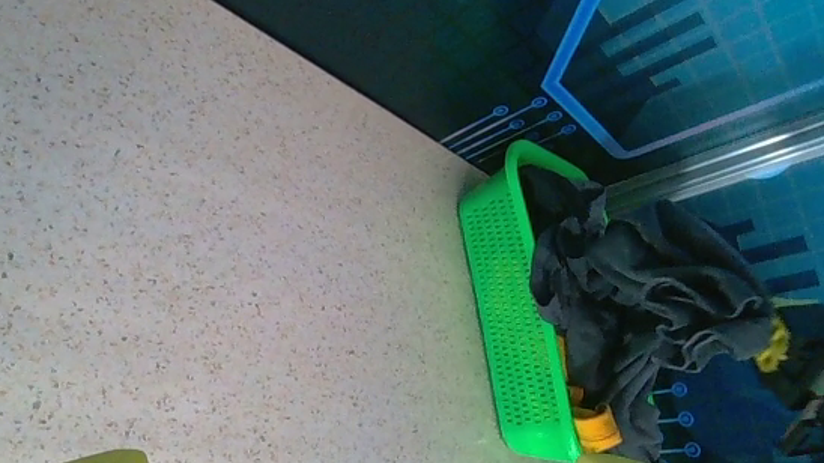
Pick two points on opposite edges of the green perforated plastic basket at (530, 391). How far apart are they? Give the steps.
Physical span ≈ 33.8 cm
Edges: (518, 452), (523, 142)
Span in the image = √((523 - 518)² + (452 - 142)²) = 310 px
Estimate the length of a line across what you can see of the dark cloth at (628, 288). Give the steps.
Physical span ≈ 16.2 cm
Edges: (561, 333), (715, 233)
Span in the image = √((715 - 561)² + (333 - 233)²) = 184 px
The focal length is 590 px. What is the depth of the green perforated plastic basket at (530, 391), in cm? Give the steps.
Depth = focal length × physical span / span in the image = 590 × 33.8 / 310 = 64.3 cm
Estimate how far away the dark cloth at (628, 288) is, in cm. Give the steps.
Depth = focal length × physical span / span in the image = 590 × 16.2 / 184 = 51.9 cm
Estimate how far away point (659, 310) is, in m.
0.515
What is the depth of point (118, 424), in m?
0.341
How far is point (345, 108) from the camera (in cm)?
59.5
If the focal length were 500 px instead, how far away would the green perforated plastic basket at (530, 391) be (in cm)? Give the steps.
Depth = focal length × physical span / span in the image = 500 × 33.8 / 310 = 54.5 cm
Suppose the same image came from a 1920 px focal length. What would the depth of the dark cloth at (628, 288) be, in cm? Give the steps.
Depth = focal length × physical span / span in the image = 1920 × 16.2 / 184 = 169.0 cm
